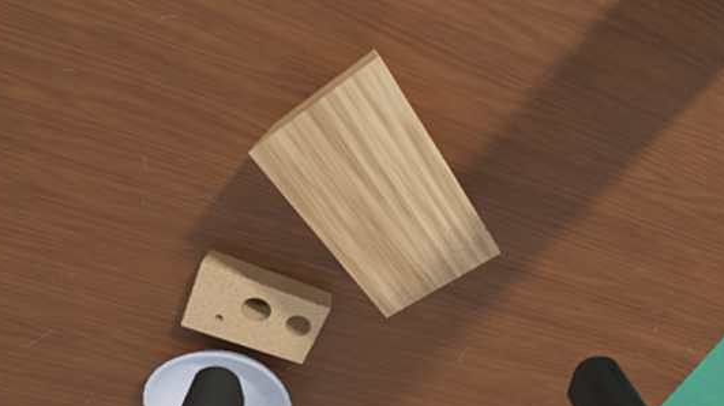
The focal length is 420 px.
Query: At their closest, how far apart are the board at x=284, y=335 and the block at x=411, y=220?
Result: 4.4 cm
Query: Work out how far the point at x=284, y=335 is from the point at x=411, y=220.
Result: 14.1 cm
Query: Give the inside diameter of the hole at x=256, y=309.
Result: 2.0 cm
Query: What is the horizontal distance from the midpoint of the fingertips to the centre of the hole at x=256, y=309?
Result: 11.3 cm
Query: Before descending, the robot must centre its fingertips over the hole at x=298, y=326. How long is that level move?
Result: 10.6 cm
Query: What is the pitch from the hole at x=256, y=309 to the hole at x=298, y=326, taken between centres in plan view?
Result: 3.0 cm
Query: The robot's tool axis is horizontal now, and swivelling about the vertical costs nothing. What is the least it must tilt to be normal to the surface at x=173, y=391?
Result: 52°
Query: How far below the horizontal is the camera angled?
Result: 68°
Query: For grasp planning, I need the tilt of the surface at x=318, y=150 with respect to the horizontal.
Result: 0°
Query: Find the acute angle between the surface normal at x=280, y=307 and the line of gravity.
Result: 0°
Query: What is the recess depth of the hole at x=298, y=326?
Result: 1.5 cm
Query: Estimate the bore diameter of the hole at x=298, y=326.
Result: 1.8 cm
